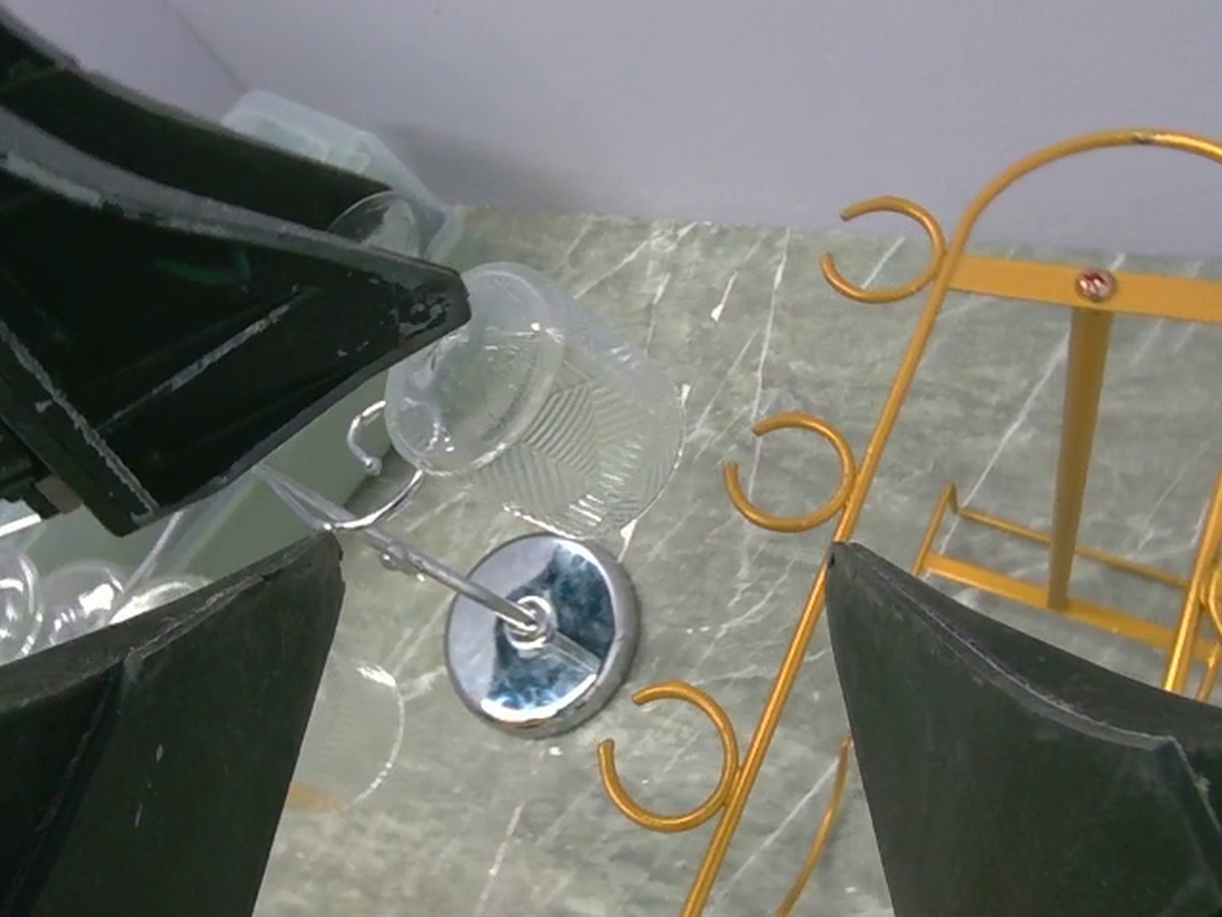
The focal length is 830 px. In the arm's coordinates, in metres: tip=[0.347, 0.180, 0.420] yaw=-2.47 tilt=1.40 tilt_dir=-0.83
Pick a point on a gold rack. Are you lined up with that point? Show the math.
Gold rack: at (1104, 295)
Where the gripper would land if lowered straight down: (873, 813)
Offset right in the picture ≈ 0.114 m
Offset up in the picture ≈ 0.084 m
Picture right, in the arm's axes = (cos(yaw), sin(yaw)) = (cos(-2.47), sin(-2.47)) = (-0.783, -0.622)
Picture up, in the arm's axes = (-sin(yaw), cos(yaw)) = (0.622, -0.783)
Move = offset right × picture right + offset up × picture up = 0.114 × (-0.783, -0.622) + 0.084 × (0.622, -0.783) = (-0.037, -0.137) m
Goal = tip + move = (0.347, 0.180) + (-0.037, -0.137) = (0.310, 0.043) m
Distance to move = √((-0.037)² + (-0.137)²) = 0.142 m
Lined up (within 0.02 m)? 0.142 ≥ 0.02, so no
